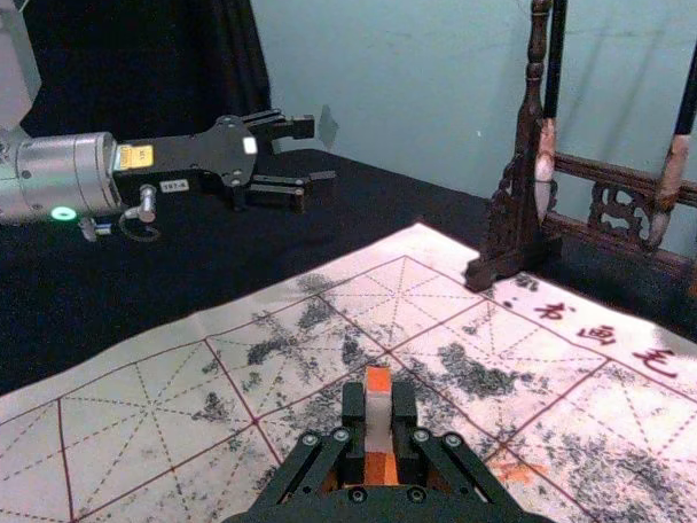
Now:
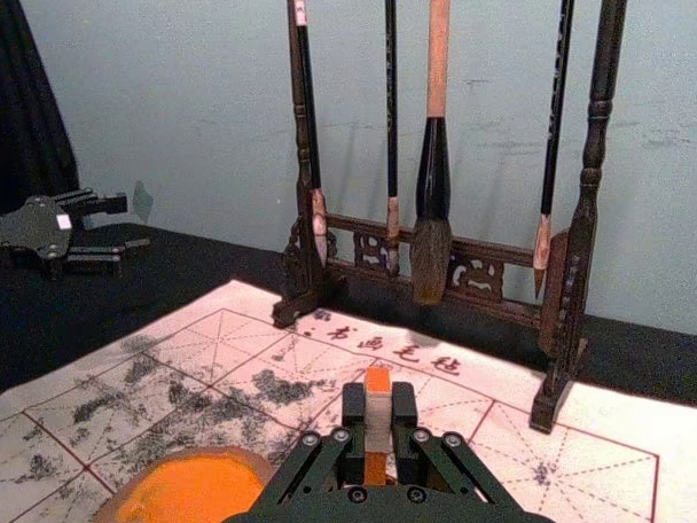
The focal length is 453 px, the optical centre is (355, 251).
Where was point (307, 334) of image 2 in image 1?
[508, 305]
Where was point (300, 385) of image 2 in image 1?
[499, 375]
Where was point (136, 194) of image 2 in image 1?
[323, 118]
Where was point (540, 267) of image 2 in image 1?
out of view
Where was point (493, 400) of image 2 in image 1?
out of view
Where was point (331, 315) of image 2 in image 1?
[539, 285]
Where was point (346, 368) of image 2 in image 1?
[563, 364]
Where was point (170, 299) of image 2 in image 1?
[349, 237]
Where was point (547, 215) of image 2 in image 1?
out of view
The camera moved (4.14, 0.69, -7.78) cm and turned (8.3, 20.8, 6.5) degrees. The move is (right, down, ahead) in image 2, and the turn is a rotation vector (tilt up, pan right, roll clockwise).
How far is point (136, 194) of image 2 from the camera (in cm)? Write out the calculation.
Same point in image 1: (323, 118)
Lens distortion: small
With the camera's turn undone = (323, 118) rotated by (-8.3, -20.8, -6.5) degrees = (137, 192)
Shift in y = 192 - 194 = -2 px, too small to triangulate
Depth by eye ~ 80.8 cm
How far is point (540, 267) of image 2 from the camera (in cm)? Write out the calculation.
Same point in image 1: out of view, so can't triangulate
Depth by eye ~ 30.7 cm
